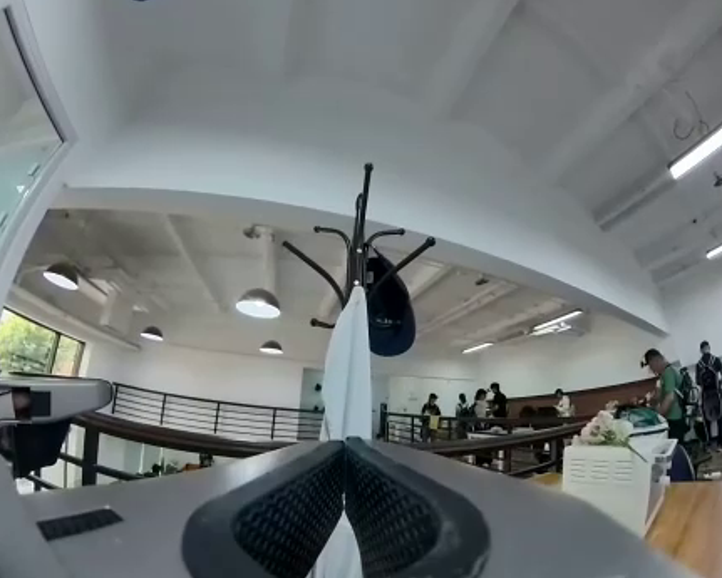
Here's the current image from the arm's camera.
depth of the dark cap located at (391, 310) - 659 mm
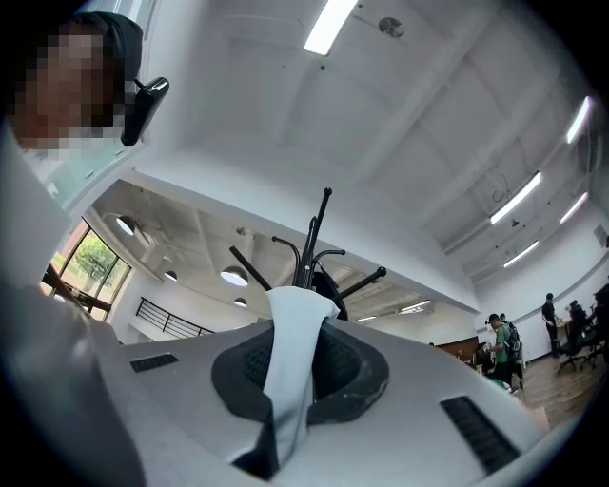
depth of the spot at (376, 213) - 1951 mm
